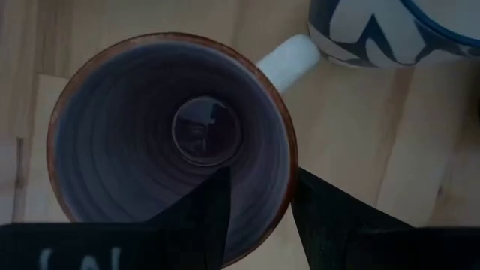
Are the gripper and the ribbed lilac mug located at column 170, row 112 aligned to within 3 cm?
No.
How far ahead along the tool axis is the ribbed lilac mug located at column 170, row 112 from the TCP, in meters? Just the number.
0.060
